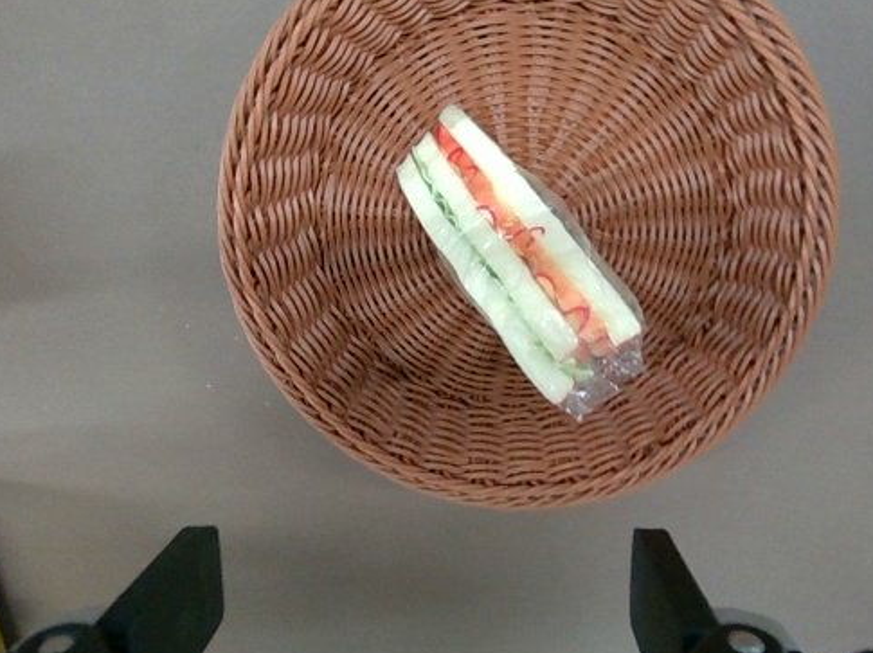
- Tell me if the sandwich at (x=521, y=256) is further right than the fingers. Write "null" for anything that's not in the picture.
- yes
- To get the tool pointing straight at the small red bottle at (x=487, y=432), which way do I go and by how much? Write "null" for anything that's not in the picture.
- null
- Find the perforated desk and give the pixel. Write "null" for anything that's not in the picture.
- null
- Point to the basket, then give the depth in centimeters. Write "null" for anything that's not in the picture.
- (x=317, y=90), 33.6 centimeters
